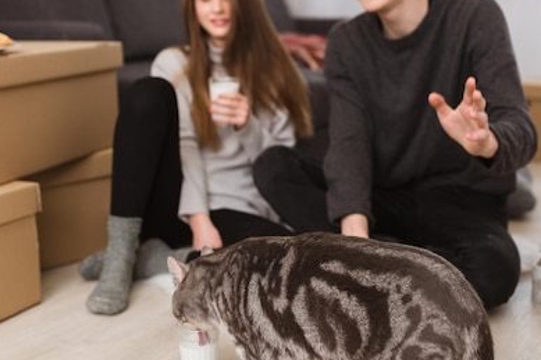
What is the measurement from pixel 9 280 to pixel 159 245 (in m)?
0.43

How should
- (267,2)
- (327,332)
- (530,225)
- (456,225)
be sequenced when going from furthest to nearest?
(267,2) > (530,225) > (456,225) > (327,332)

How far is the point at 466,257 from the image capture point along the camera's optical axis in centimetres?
186

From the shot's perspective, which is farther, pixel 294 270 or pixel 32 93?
pixel 32 93

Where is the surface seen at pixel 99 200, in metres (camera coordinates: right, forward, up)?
(-0.50, 2.40, -0.06)

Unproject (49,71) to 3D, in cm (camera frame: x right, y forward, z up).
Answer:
(-57, 210, 28)

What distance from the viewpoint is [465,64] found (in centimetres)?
192

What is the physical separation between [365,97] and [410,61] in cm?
15

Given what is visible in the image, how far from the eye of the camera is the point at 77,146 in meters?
2.28

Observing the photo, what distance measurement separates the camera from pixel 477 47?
189cm

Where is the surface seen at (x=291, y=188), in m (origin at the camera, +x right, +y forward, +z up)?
(0.05, 2.09, -0.02)

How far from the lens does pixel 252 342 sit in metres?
1.35

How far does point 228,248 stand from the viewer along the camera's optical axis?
1.43 m

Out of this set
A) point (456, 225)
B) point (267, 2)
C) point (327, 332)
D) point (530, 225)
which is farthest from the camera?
point (267, 2)

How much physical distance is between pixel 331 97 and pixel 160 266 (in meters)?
0.65

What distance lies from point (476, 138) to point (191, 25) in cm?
100

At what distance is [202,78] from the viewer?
2.20m

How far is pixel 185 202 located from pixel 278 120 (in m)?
0.37

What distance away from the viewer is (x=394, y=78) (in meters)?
1.99

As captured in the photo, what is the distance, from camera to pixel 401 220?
6.70 feet

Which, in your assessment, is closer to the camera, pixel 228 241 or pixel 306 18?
pixel 228 241

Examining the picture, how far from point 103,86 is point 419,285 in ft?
4.69

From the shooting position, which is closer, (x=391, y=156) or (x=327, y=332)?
(x=327, y=332)
